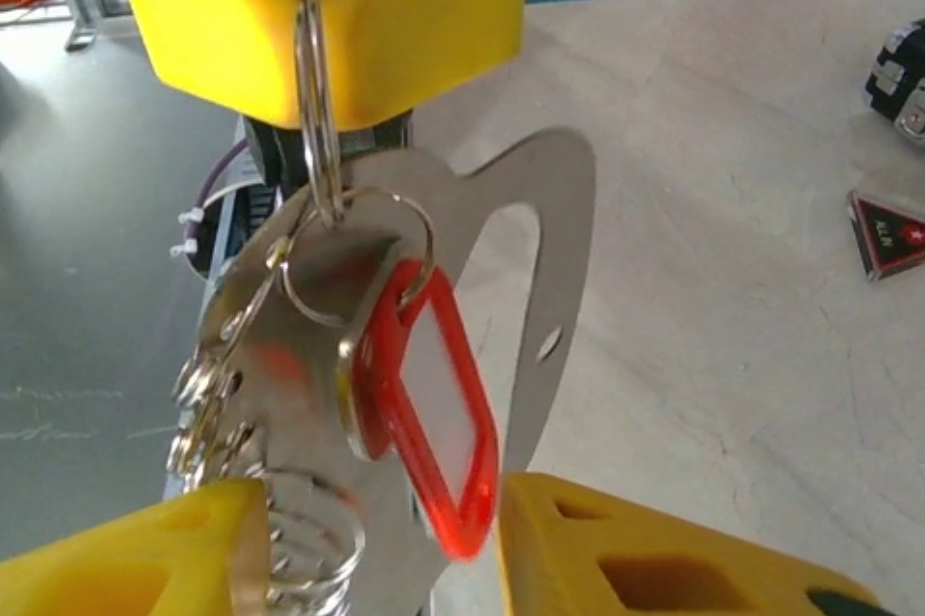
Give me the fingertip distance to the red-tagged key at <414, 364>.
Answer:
0.030 meters
